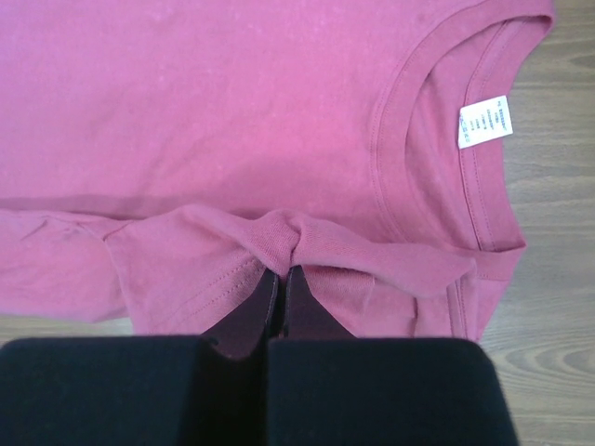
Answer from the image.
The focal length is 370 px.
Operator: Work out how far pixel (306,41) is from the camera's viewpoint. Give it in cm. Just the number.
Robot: 24.8
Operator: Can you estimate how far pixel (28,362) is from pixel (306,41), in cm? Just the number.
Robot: 25.8
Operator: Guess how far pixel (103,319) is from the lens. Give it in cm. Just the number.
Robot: 26.0
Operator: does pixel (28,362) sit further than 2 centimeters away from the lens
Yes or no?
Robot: Yes
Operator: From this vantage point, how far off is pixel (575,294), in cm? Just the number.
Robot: 26.0
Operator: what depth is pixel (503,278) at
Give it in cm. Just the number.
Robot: 24.9
